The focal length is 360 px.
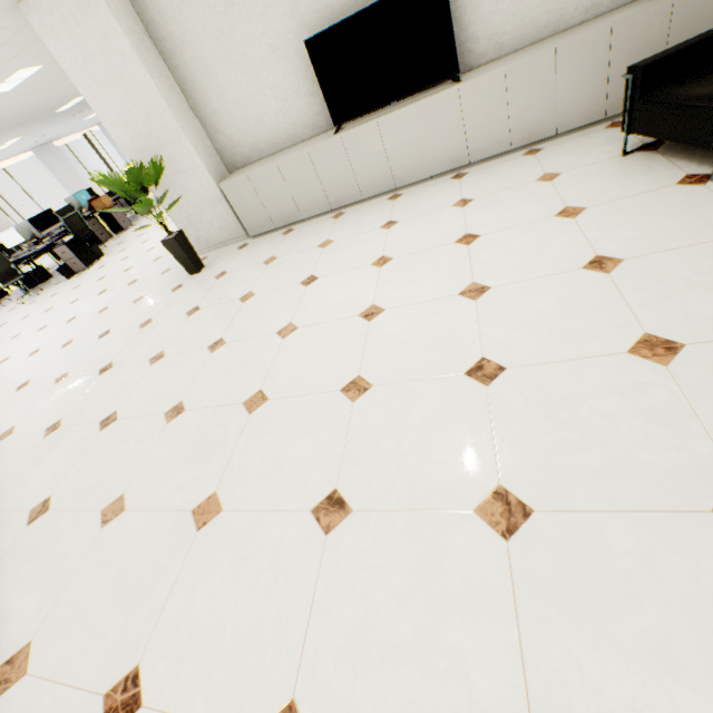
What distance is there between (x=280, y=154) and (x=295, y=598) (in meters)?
4.82

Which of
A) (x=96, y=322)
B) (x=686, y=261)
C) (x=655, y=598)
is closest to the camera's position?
(x=655, y=598)

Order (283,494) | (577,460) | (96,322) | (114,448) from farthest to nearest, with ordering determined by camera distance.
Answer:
1. (96,322)
2. (114,448)
3. (283,494)
4. (577,460)

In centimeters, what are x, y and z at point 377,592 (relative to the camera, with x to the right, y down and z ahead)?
(8, 90, 136)

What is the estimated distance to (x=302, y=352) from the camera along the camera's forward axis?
2.66 m

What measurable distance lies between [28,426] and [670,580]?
4794 mm

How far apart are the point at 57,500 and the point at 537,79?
5.38m

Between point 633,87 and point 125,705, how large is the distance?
4684 mm

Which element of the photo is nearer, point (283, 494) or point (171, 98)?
point (283, 494)

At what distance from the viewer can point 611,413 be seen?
4.96 ft

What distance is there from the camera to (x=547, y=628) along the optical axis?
43.7 inches

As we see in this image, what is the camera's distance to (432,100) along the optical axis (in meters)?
3.67

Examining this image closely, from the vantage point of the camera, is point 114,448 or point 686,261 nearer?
point 686,261

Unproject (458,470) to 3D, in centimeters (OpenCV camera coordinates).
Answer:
(45, 51, 158)

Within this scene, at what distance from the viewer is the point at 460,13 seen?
140 inches

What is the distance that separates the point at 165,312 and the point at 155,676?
3742 mm

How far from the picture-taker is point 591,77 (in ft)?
11.0

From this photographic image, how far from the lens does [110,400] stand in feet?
10.6

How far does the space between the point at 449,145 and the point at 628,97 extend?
5.39ft

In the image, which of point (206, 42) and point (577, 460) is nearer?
point (577, 460)

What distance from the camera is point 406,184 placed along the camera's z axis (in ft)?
14.0

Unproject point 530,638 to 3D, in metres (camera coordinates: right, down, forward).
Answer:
(0.54, 0.88, 1.11)

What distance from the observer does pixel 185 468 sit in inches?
87.8
